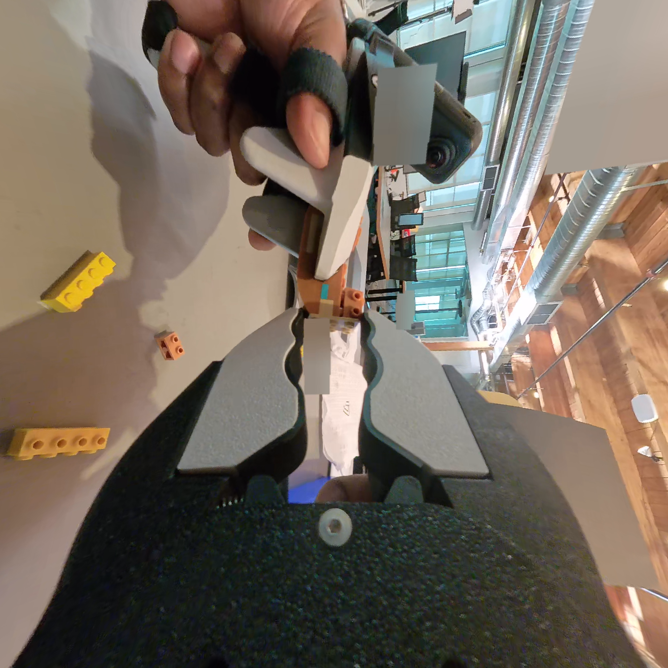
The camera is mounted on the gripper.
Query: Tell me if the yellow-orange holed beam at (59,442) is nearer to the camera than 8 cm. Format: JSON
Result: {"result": false}
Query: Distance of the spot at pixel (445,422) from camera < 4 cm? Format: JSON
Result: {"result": false}
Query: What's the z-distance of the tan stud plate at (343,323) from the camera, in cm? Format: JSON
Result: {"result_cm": 13.7}
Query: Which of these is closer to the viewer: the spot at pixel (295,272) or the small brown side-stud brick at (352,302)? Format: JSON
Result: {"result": "small brown side-stud brick at (352,302)"}
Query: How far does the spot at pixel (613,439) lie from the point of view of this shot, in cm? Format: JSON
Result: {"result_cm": 352.9}
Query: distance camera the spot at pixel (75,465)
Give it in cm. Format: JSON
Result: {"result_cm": 13.3}
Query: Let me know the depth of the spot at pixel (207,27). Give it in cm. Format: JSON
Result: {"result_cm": 14.2}
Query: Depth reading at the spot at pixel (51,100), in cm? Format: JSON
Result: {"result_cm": 12.9}
